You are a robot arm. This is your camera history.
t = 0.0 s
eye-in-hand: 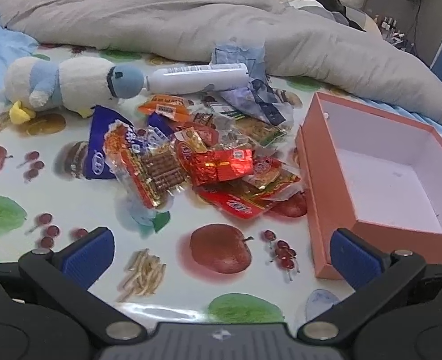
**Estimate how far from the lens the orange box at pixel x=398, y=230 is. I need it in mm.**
372 mm.

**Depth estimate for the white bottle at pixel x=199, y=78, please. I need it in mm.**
690 mm.

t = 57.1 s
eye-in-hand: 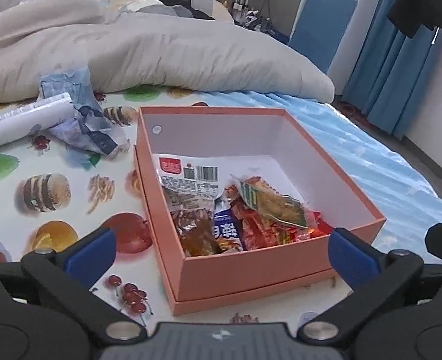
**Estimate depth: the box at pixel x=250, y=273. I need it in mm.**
394 mm.

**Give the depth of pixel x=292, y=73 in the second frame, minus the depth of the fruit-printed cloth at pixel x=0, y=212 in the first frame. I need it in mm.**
603 mm.

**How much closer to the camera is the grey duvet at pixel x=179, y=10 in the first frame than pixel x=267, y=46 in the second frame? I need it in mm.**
219 mm.

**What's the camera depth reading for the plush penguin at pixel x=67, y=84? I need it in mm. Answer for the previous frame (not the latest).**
526 mm.

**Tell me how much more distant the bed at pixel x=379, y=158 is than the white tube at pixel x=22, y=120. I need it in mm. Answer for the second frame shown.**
290 mm.

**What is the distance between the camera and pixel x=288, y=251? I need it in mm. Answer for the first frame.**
474 mm.

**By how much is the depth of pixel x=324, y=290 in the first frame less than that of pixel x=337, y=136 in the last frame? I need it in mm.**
465 mm.

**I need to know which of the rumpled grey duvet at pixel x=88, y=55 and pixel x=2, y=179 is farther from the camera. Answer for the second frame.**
The rumpled grey duvet at pixel x=88, y=55.

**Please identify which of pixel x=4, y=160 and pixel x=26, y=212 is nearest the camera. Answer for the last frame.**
Pixel x=26, y=212.

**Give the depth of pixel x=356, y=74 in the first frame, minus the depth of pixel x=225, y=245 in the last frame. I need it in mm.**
411 mm.

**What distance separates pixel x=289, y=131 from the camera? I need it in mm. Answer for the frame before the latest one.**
710 mm.

